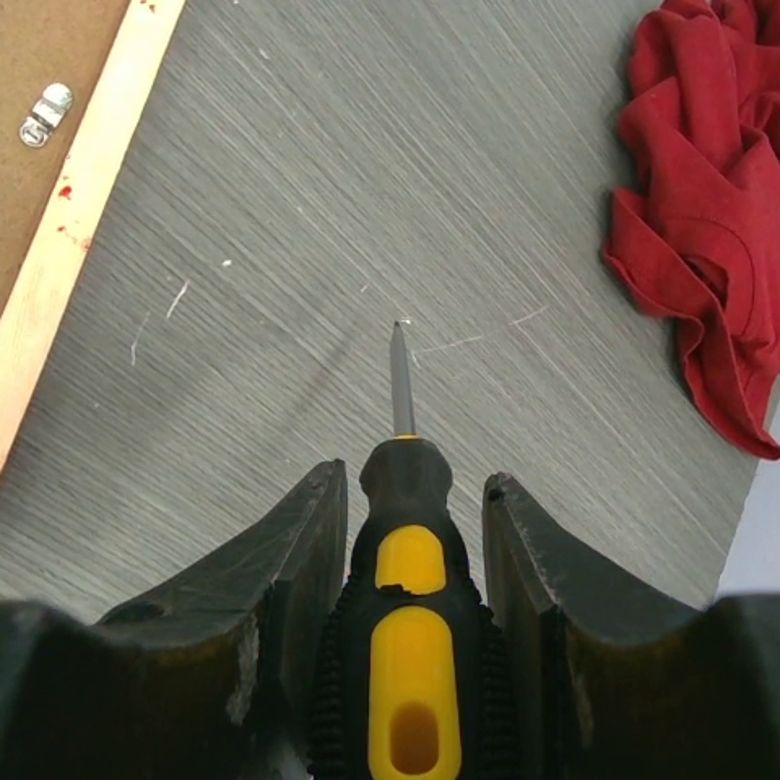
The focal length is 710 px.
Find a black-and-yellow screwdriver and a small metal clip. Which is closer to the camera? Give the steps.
Black-and-yellow screwdriver: pixel (410, 714), depth ≈ 9.4 cm
Small metal clip: pixel (56, 101), depth ≈ 23.3 cm
Compare the depths: 9.4 < 23.3
Closer to the camera: black-and-yellow screwdriver
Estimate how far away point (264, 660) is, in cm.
7.6
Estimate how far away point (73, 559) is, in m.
0.23
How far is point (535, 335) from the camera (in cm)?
37.5
